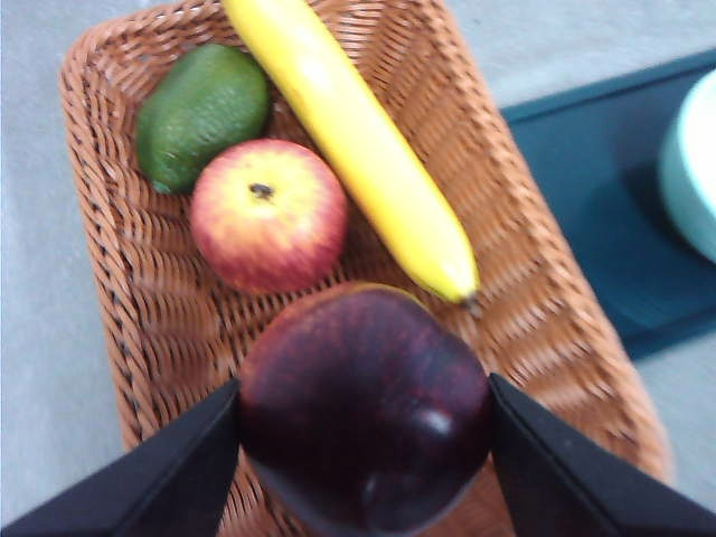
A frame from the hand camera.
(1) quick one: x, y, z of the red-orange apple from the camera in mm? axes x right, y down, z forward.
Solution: (-40, -24, 211)
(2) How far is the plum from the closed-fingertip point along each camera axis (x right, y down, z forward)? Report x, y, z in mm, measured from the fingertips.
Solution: (-1, -1, -26)
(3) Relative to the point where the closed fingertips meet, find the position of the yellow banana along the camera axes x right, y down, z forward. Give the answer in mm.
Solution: (-5, -90, 126)
